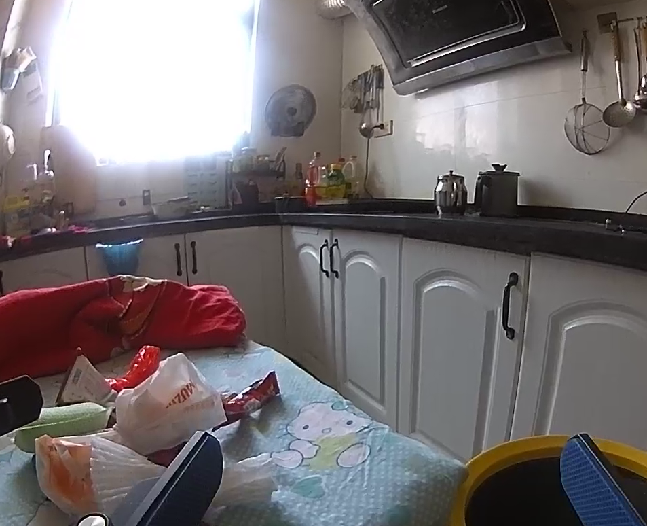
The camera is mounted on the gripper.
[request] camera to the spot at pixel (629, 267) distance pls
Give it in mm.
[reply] 499
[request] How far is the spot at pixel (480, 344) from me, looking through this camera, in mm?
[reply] 809
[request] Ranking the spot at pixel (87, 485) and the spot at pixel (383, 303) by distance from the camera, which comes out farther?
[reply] spot at pixel (383, 303)
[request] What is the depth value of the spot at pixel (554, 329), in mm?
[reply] 638
